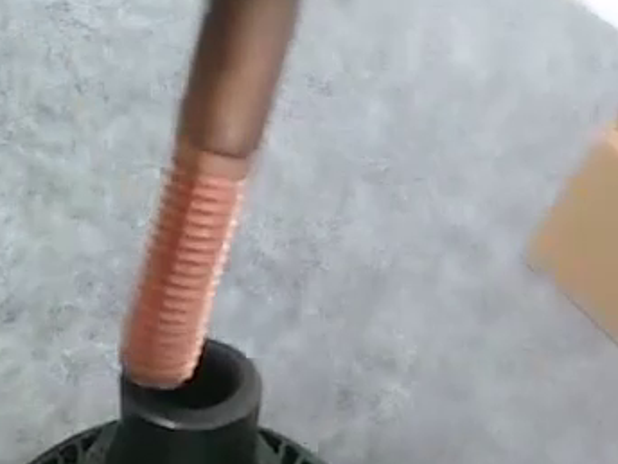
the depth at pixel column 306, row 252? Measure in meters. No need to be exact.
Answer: 0.32 meters
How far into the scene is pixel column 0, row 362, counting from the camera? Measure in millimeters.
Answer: 254 millimeters
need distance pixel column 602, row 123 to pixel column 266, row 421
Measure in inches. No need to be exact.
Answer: 10 inches
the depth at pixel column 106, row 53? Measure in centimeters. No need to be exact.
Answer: 37 centimeters
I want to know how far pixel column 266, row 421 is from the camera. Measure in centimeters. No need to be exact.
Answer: 27 centimeters
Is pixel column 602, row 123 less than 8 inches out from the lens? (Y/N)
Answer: N
